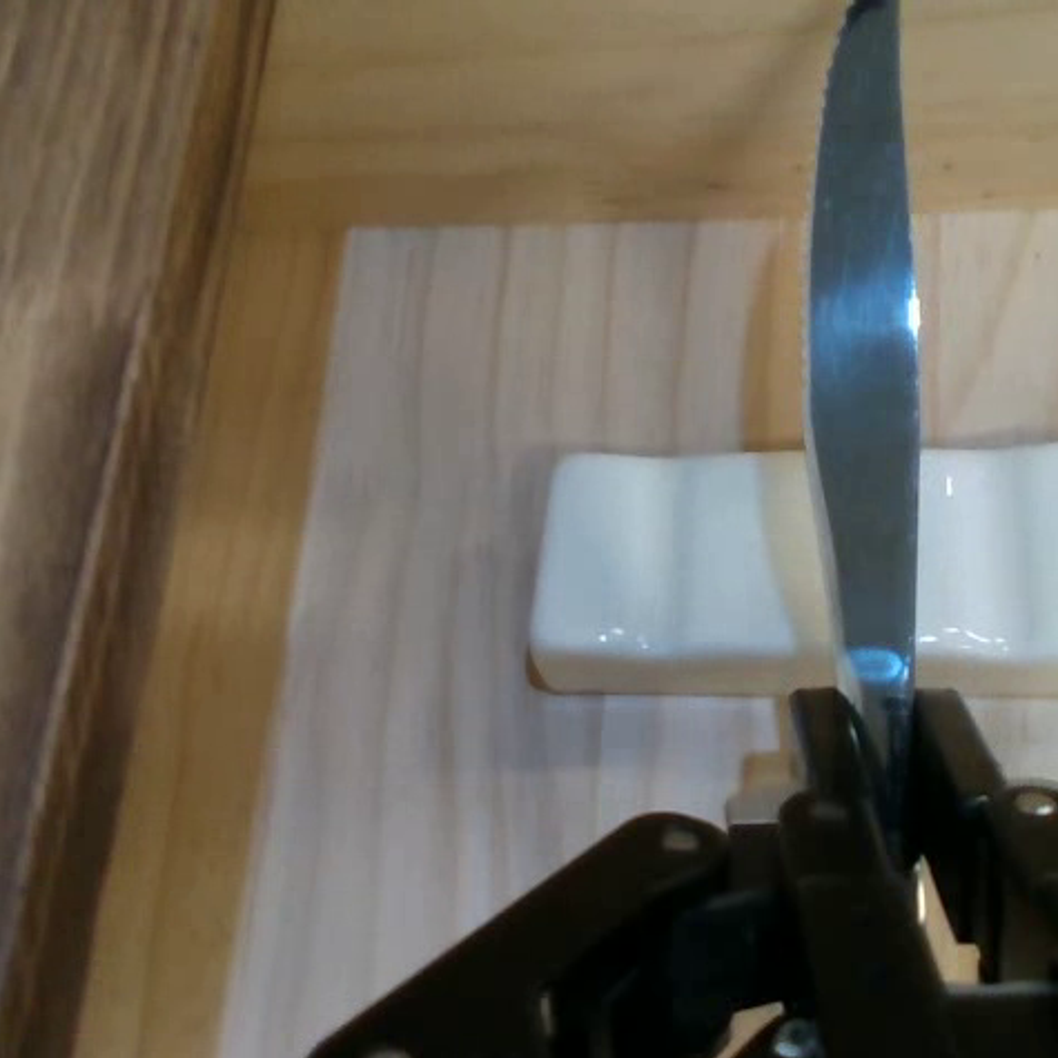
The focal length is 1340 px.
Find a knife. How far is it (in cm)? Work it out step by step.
Position in the image: (865, 359)
Edge pixels: (809, 426), (918, 426)
Apparent size = 918 - 809 = 109 px
Real size: about 1.4 cm
Depth = focal length * real size / apparent size = 1340 * 1.4 / 109 = 17.2 cm
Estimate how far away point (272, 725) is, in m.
0.263
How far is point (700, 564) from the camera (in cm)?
24.3
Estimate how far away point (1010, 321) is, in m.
0.271
